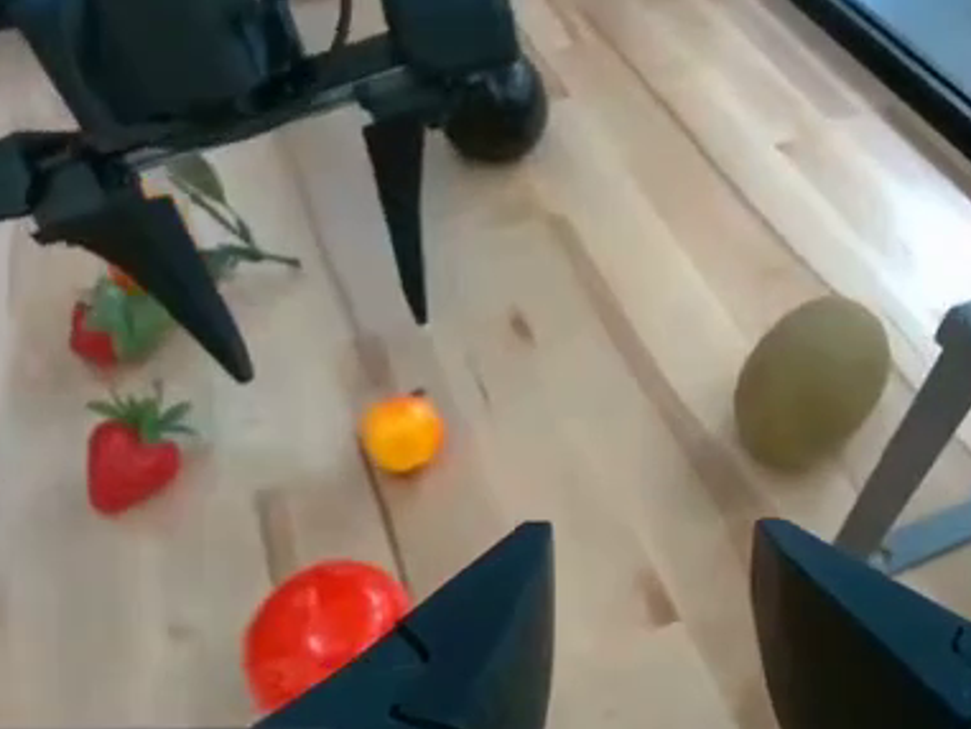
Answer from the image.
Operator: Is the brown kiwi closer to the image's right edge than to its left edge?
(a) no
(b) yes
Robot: b
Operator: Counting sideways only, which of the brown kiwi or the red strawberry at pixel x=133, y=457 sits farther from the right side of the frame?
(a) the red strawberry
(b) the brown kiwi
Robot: a
